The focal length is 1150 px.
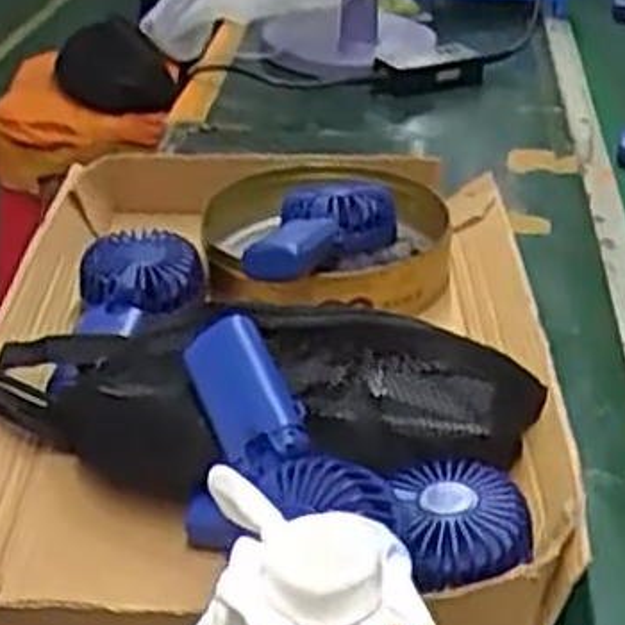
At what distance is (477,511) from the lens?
1.939ft

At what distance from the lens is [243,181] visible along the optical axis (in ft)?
2.95

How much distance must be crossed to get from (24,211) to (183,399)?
1041 millimetres

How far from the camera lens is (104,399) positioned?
672mm

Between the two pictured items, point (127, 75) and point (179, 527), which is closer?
point (179, 527)

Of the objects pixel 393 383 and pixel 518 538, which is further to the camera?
pixel 393 383

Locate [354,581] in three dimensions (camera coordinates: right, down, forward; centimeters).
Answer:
(1.5, 9.7, 41.4)

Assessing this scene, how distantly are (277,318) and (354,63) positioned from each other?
1.955ft

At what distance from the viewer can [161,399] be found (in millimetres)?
644

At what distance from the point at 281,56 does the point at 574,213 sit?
38.7 cm

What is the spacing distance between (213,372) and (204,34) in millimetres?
832

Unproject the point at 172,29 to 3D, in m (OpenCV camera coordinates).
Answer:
(-0.160, -0.326, 1.354)

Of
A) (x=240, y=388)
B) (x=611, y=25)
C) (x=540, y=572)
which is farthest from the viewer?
(x=611, y=25)

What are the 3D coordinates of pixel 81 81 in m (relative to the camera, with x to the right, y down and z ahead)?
(-0.297, -0.299, 1.533)

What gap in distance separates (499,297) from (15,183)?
899mm

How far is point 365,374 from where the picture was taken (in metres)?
0.66

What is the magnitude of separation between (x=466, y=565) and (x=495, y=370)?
0.14m

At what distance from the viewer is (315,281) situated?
30.94 inches

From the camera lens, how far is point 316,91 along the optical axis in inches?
46.60

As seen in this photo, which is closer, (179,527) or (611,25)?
(179,527)

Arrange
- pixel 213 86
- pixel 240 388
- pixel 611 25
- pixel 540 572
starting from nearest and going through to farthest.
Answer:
1. pixel 540 572
2. pixel 240 388
3. pixel 213 86
4. pixel 611 25

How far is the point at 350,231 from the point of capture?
0.83 meters

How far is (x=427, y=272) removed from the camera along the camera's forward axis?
81.5 centimetres
